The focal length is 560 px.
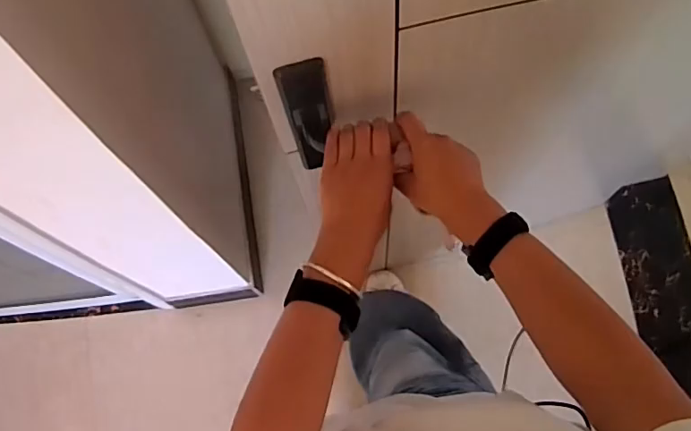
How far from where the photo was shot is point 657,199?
1.71m

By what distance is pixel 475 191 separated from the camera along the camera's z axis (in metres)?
0.55

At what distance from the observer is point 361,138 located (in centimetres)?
56.8

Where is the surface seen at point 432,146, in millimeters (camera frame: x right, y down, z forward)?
(89, -70, 561)

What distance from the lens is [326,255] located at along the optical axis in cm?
49.2

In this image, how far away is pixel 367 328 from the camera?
151.3 cm

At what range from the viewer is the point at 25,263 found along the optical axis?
60.29 inches

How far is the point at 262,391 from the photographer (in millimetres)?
407

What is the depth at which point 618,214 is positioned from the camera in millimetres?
1686

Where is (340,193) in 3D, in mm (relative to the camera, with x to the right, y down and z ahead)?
(-5, -22, 542)

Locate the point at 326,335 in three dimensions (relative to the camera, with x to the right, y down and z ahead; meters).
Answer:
(-0.015, 0.098, 0.447)

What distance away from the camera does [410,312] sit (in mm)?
1414
